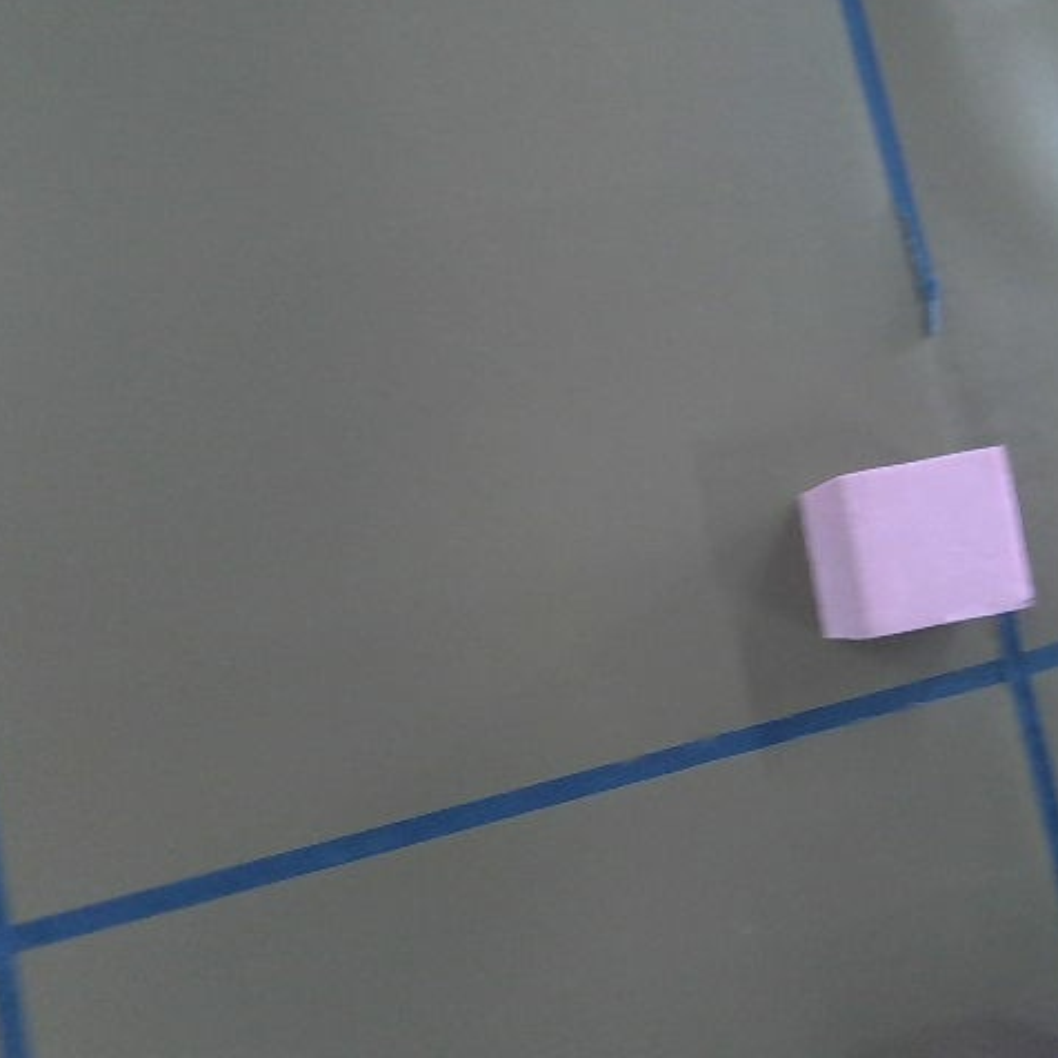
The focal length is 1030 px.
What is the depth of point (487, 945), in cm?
39.3
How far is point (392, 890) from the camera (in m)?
0.391
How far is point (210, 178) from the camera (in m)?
0.407
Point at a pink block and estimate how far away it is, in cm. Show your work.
Pixel: (916, 545)
Opposite edges: (812, 565), (1021, 525)
Span in pixels = sqrt((1021 - 812)^2 + (565 - 525)^2) = 213 px
Real span: about 7.9 cm
Distance from the camera = focal length * real span / span in pixels = 1030 * 7.9 / 213 = 38.2 cm
